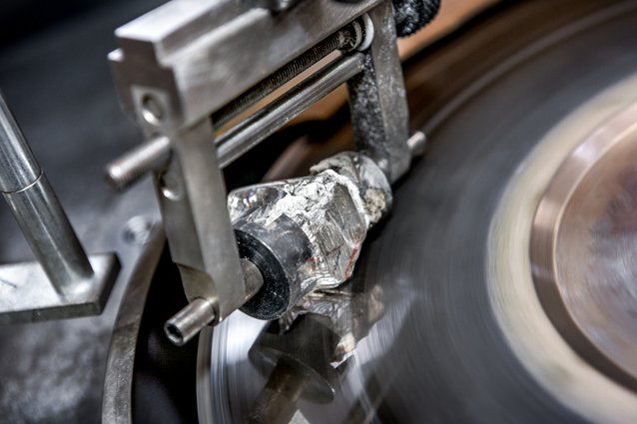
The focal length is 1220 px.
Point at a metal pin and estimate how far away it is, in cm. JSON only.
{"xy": [207, 309], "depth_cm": 39.6}
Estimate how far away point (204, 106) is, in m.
0.360
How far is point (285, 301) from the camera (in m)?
0.416
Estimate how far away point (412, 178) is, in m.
0.497
